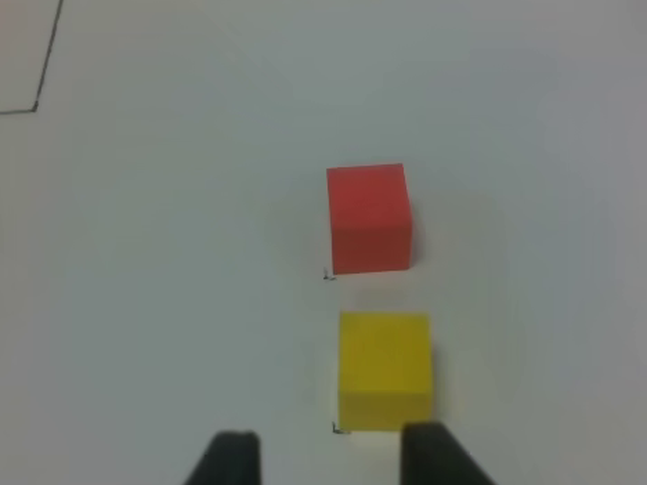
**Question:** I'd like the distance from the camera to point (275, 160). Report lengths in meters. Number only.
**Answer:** 0.492

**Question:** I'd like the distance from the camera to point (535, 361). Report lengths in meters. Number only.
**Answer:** 0.403

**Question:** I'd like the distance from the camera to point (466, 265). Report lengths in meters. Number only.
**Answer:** 0.441

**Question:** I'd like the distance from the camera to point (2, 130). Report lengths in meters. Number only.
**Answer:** 0.517

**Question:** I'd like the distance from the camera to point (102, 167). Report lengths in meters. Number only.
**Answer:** 0.493

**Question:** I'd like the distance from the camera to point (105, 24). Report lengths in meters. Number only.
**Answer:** 0.582

